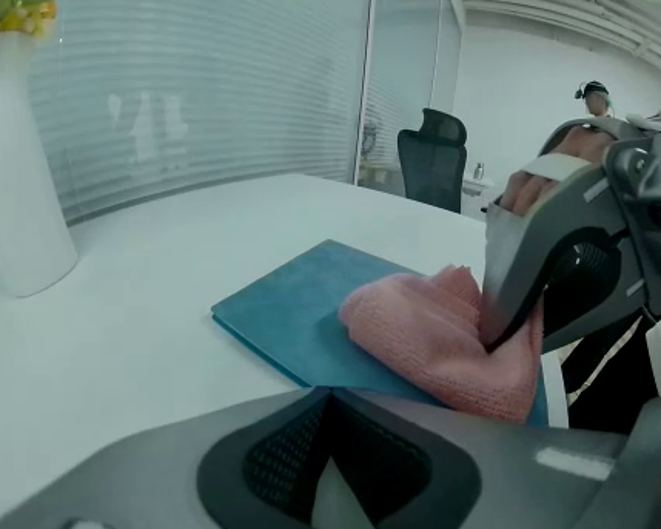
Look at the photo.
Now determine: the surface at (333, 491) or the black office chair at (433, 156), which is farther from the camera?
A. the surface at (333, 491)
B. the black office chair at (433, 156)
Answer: B
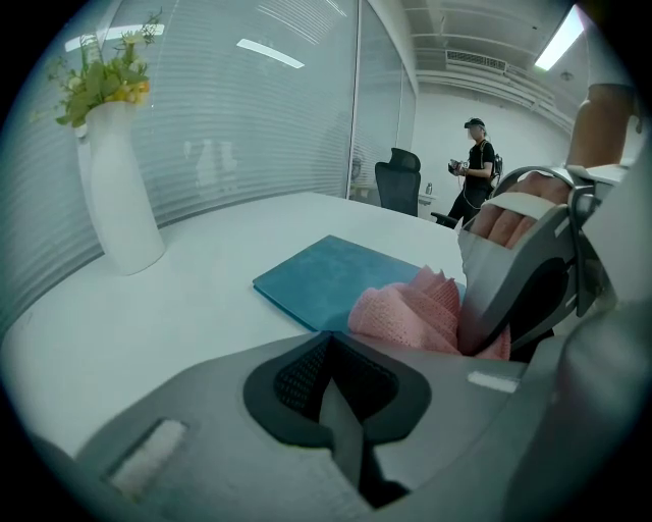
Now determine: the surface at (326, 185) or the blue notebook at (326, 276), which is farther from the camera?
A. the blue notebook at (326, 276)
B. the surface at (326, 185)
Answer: B
